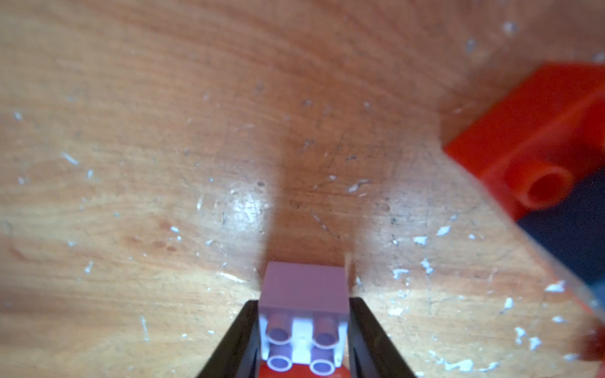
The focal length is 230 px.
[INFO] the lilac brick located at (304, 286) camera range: 0.089 meters
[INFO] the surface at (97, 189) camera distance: 0.089 meters
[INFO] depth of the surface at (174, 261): 0.104 meters
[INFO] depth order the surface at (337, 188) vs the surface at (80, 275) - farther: The surface at (80, 275)
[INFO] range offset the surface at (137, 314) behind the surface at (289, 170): 0.044 meters
